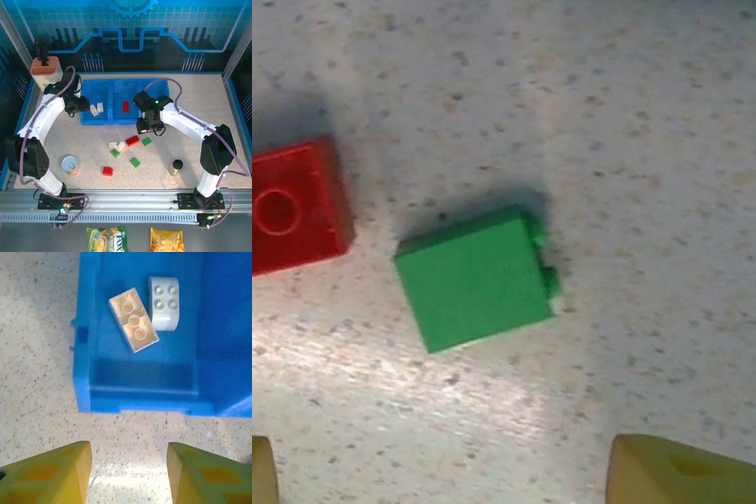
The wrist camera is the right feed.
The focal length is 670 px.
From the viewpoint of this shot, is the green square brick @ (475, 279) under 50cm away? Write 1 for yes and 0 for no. 1
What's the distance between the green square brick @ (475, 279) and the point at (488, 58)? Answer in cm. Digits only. 6.2
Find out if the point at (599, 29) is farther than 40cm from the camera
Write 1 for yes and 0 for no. 0
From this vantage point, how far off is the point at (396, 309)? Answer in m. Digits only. 0.205
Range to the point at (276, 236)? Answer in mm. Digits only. 174
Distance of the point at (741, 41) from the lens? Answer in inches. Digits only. 7.4
